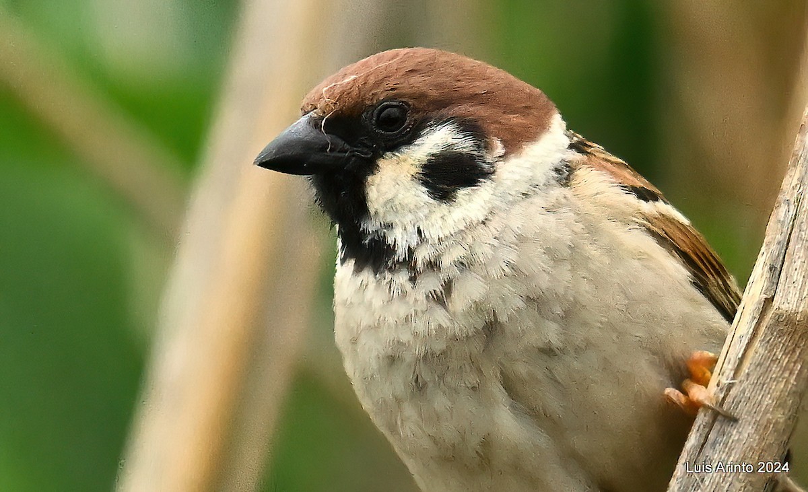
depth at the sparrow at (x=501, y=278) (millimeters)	154
